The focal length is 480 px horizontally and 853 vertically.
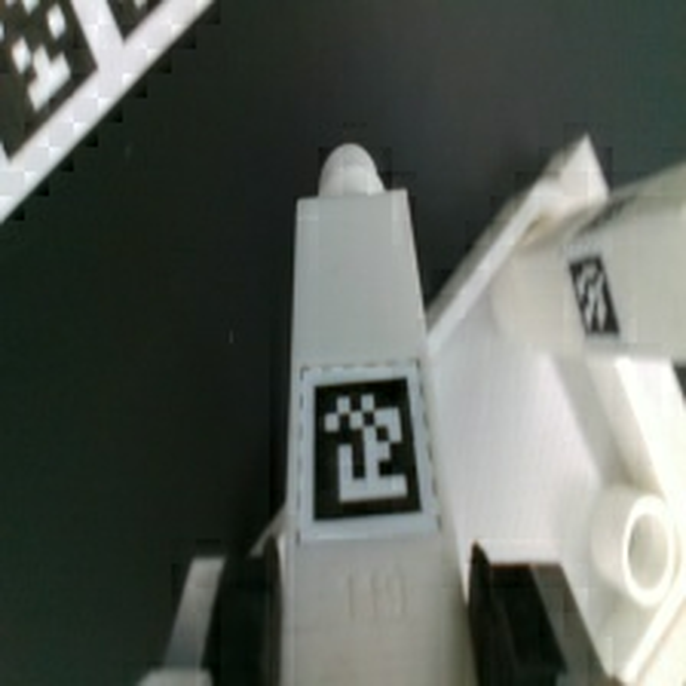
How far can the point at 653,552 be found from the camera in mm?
270

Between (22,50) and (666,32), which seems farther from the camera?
(666,32)

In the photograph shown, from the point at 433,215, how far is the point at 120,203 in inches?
6.28

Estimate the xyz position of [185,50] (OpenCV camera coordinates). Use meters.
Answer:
(-0.081, -0.080, 0.241)

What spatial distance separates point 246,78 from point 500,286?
14.6cm

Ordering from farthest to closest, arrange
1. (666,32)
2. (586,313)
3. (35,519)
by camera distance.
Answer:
(666,32) > (35,519) > (586,313)

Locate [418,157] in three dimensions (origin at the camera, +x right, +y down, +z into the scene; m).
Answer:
(0.038, -0.055, 0.264)

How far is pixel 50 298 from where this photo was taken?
0.748 ft

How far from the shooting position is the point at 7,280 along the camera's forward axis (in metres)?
0.225

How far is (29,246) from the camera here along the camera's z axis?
0.743 ft

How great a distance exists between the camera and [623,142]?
289 millimetres

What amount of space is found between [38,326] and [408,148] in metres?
0.190

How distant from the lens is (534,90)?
27.8cm

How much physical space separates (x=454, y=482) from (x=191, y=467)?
13.8cm

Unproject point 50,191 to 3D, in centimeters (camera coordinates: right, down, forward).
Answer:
(-14.0, -3.9, 22.9)

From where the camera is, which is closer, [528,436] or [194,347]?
[194,347]

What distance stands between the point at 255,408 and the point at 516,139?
0.551ft

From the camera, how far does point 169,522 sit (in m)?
0.238

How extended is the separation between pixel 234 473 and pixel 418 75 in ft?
0.506

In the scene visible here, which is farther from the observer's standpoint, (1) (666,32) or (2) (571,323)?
(1) (666,32)

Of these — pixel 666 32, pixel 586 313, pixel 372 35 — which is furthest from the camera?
pixel 666 32

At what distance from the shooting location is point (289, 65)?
25.1cm

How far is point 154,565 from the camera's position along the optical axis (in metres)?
0.236
